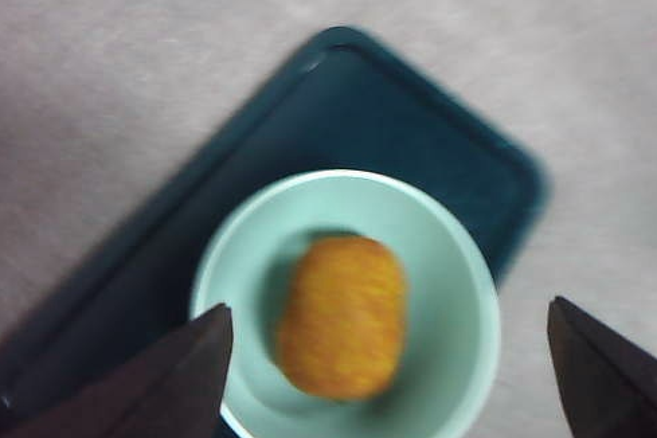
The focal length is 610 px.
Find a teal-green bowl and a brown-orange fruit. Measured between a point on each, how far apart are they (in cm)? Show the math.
Teal-green bowl: pixel (452, 387), depth ≈ 25.8 cm
Brown-orange fruit: pixel (341, 319), depth ≈ 26.0 cm
Gap across the image ≈ 5.5 cm
Depth gap = 26.0 − 25.8 = 0.2 cm
Distance = √(gap across the image² + depth gap²) = √(5.5² + 0.2²) = 5.5 cm
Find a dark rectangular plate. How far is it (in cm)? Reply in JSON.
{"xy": [341, 104], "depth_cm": 34.2}
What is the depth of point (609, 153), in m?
0.375
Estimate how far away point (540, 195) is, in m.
0.348
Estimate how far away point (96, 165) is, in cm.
30.0
